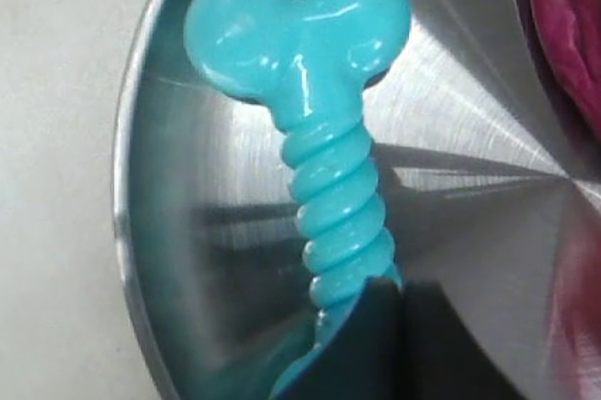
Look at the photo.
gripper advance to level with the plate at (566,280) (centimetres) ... 9.0
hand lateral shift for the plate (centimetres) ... 5.6 right
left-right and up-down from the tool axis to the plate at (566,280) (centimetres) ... 5.6 right, then 4.1 down
